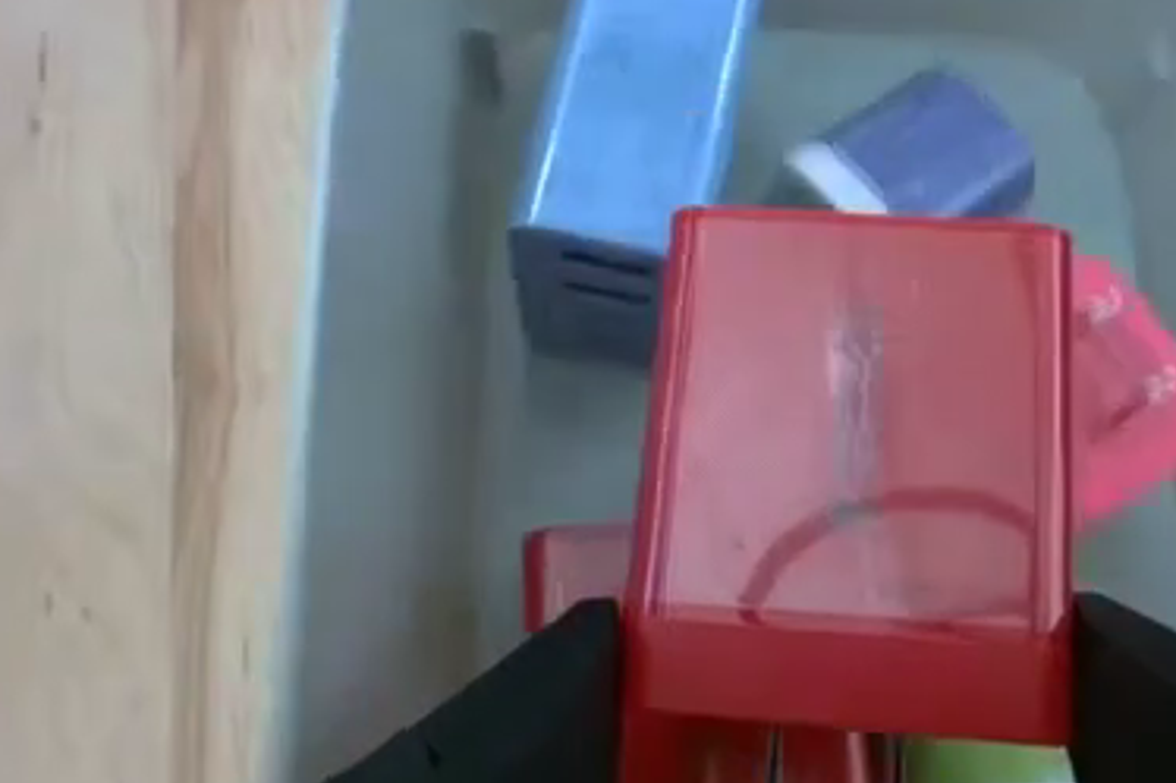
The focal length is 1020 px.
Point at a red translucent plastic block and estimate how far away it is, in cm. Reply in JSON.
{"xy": [853, 517], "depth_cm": 10.0}
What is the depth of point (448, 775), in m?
0.068
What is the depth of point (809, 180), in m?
0.161
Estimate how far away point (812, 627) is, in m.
0.098
